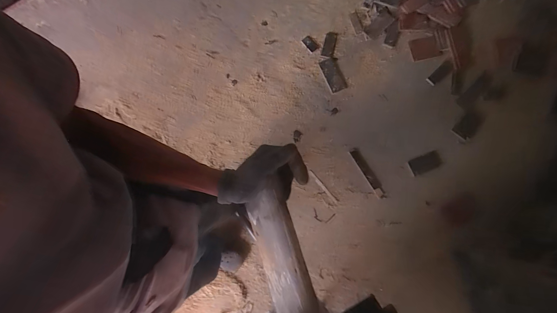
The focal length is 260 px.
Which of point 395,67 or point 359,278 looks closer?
point 359,278

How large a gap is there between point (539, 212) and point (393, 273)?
74.4 centimetres

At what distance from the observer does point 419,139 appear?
1487 millimetres

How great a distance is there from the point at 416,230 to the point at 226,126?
3.955 ft

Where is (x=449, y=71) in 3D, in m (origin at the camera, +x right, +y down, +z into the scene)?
(1.025, -0.512, 1.566)

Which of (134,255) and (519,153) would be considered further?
(519,153)

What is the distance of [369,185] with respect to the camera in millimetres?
1451

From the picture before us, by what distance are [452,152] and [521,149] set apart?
1.191 ft

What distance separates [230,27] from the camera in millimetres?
1625

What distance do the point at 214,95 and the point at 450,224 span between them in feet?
5.02

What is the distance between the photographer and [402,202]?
1.42 meters

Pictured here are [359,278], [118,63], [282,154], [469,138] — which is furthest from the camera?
[118,63]

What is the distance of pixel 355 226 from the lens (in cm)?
142.4

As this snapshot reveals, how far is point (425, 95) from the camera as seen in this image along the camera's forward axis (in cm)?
157.2

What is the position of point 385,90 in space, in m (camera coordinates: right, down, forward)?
(0.644, -0.397, 1.571)

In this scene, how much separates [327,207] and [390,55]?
100.4 centimetres

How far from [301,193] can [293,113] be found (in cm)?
47.2

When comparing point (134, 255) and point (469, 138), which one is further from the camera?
point (469, 138)

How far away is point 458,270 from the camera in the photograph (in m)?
1.34

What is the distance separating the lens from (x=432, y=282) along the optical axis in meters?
1.37

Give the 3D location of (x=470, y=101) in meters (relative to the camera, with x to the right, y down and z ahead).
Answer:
(1.137, -0.326, 1.541)

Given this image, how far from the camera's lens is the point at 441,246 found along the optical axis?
139.5 cm

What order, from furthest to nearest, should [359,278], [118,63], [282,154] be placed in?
[118,63], [359,278], [282,154]
